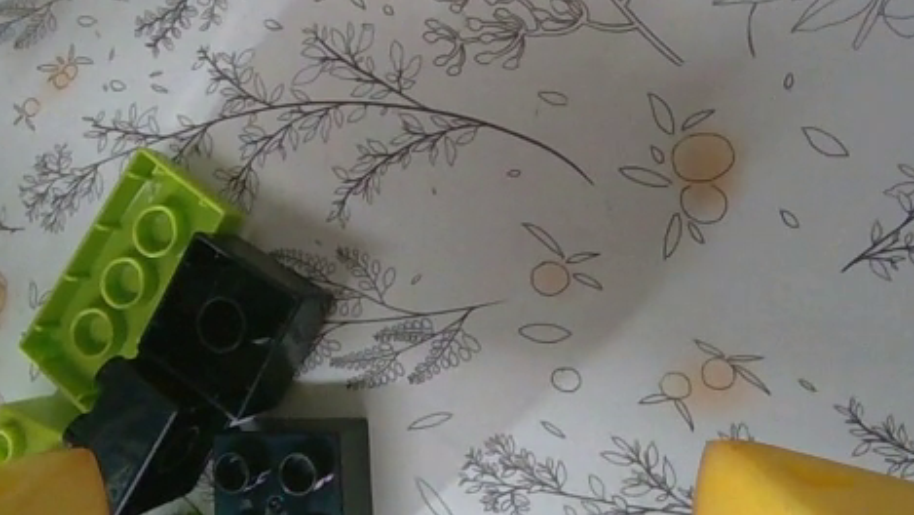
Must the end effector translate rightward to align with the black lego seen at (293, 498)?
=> No.
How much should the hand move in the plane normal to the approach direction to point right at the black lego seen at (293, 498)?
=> Go 2.2 cm to the left and 5.9 cm down.
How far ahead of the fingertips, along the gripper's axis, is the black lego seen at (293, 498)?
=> 5.3 cm from the fingertips.
